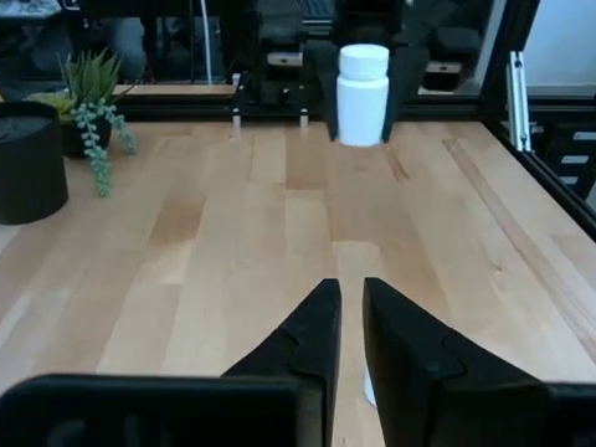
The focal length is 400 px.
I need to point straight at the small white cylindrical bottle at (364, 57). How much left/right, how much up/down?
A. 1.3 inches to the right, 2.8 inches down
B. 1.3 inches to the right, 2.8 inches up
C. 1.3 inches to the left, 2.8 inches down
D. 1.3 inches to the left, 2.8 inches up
B
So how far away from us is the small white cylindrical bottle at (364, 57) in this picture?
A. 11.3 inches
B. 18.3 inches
A
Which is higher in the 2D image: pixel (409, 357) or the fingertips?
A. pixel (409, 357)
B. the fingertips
B
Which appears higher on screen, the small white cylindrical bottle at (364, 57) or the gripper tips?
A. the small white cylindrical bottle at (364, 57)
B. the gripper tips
A
